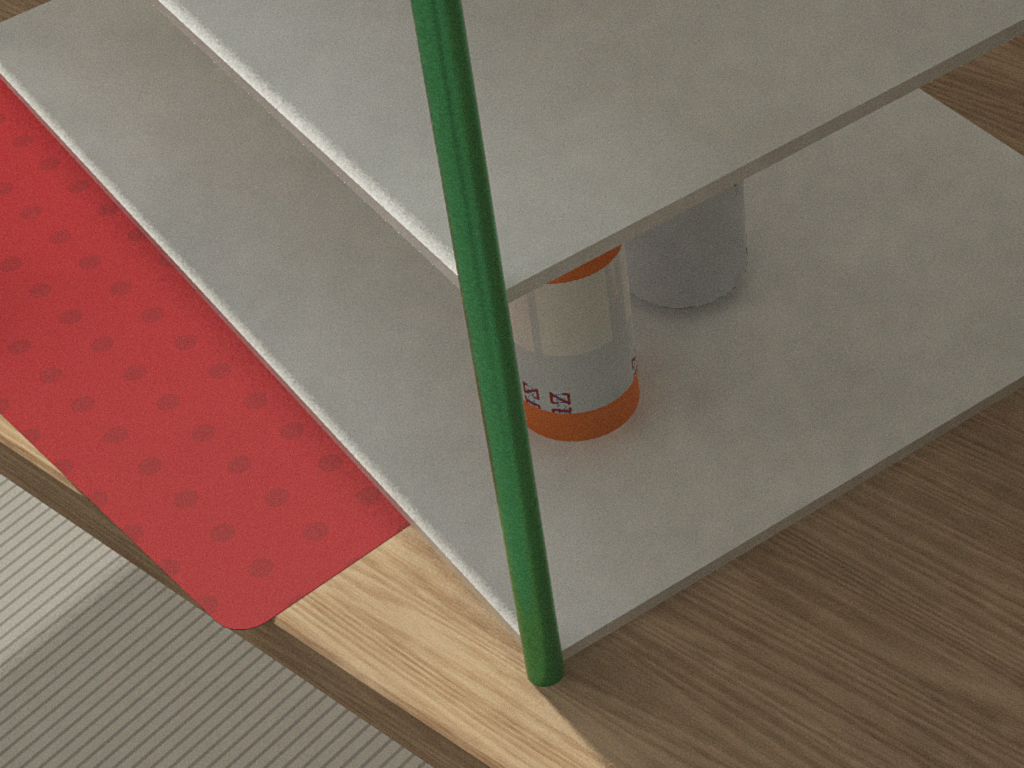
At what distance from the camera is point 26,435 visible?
880 millimetres

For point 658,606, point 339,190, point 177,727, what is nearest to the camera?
point 658,606

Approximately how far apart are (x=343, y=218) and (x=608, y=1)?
0.233 m

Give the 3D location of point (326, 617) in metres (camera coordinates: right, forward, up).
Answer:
(-0.067, 0.791, -0.084)

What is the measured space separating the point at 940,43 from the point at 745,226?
0.588 feet

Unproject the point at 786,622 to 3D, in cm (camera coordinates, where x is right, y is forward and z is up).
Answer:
(9.6, 76.5, -8.3)

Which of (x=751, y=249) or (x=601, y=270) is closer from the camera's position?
(x=601, y=270)

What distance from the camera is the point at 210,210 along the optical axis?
3.170ft

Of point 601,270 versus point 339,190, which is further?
point 339,190

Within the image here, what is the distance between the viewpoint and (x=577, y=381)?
0.813 m

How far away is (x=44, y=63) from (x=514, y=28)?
395 millimetres

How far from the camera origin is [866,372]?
0.844 m

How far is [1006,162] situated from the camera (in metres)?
0.927

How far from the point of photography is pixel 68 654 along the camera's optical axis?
2029 millimetres

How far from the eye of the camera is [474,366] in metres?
0.659

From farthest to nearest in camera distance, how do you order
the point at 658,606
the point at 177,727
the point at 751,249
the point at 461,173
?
1. the point at 177,727
2. the point at 751,249
3. the point at 658,606
4. the point at 461,173

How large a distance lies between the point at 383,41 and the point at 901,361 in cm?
24.2

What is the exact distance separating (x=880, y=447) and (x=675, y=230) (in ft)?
0.382

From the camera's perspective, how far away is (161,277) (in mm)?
944

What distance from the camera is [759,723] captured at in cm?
73.5

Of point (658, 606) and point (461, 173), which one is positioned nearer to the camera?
point (461, 173)

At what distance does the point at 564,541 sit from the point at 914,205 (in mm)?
230

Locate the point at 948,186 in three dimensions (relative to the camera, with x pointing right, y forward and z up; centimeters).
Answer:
(18.3, 92.0, 8.3)
